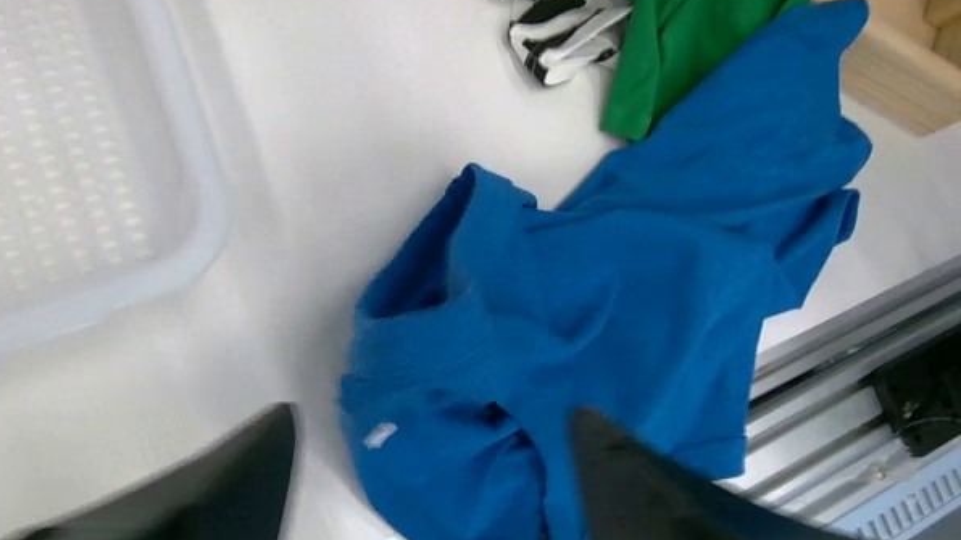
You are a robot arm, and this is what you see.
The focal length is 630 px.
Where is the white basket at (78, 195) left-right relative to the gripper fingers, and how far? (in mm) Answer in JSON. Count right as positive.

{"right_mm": -204}

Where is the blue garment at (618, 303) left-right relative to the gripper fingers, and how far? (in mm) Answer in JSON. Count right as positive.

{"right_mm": 105}

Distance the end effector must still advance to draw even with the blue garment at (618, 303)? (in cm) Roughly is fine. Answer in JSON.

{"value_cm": 18}

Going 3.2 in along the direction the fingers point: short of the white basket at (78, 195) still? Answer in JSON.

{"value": true}

